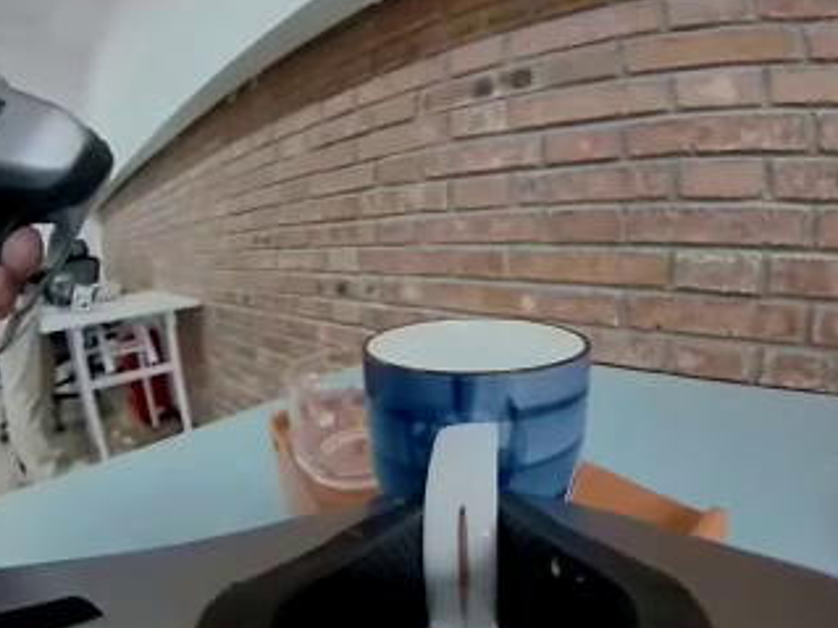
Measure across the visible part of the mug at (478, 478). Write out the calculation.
Physical size ≈ 6.1 cm
Opposite edges: (379, 478), (571, 478)
Size in pixels = 571 − 379 = 192 px
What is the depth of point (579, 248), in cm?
55.7
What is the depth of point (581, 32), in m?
0.495
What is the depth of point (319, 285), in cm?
92.5
